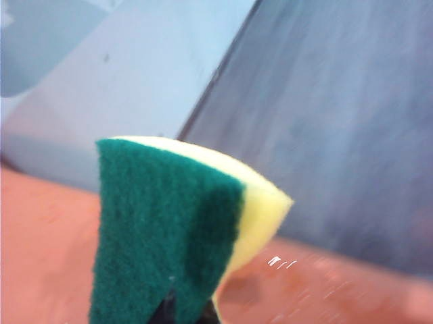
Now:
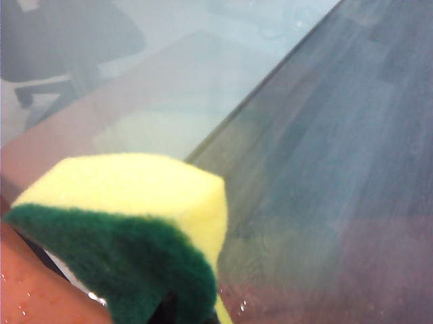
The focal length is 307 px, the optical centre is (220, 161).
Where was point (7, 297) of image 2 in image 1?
[40, 203]
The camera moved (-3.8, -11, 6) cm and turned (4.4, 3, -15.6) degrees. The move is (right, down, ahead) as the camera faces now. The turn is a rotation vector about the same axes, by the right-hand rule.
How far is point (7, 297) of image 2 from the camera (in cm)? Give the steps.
Same point in image 1: (40, 203)
Lens distortion: small
Corrected for the turn = (40, 203) rotated by (-4.4, -3, 15.6) degrees = (8, 174)
Disparity in y = 174 − 297 = -123 px
Pixels from centre = 174 − 161 = 13 px
Depth = (focal length × move down − pixels from centre × move ahead) ÷ disparity = (307 × (-11) − 13 × 6) ÷ (-123) = (-3377 − 78) ÷ (-123) = -3455 ÷ (-123) = 28.1 cm
